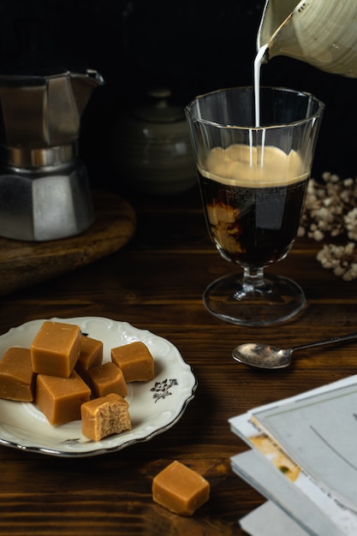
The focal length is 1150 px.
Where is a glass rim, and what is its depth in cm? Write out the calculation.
Location: (252, 89)
Edges: (185, 110), (324, 106)
Size in the image = sqrt((324 - 185)^2 + (110 - 106)^2) = 139 px
True size ≈ 8.6 cm
Distance = focal length * true size / size in the image = 1150 * 8.6 / 139 = 71.2 cm
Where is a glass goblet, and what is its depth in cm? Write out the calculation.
Location: (253, 193)
Edges: (252, 87), (253, 324)
Size in the image = sqrt((253 - 252)^2 + (324 - 87)^2) = 237 px
True size ≈ 15.0 cm
Distance = focal length * true size / size in the image = 1150 * 15.0 / 237 = 72.8 cm
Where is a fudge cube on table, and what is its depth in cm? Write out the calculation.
Location: (180, 489)
Edges: (153, 479), (208, 498)
Size in the image = sqrt((208 - 153)^2 + (498 - 479)^2) = 58 px
True size ≈ 2.9 cm
Distance = focal length * true size / size in the image = 1150 * 2.9 / 58 = 57.5 cm
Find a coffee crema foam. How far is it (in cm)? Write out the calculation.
Location: (253, 166)
Edges: (199, 166), (307, 173)
Size in the image = sqrt((307 - 199)^2 + (173 - 166)^2) = 108 px
True size ≈ 6.7 cm
Distance = focal length * true size / size in the image = 1150 * 6.7 / 108 = 71.3 cm
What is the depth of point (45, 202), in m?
0.81
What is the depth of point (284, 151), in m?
0.71
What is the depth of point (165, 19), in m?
0.91
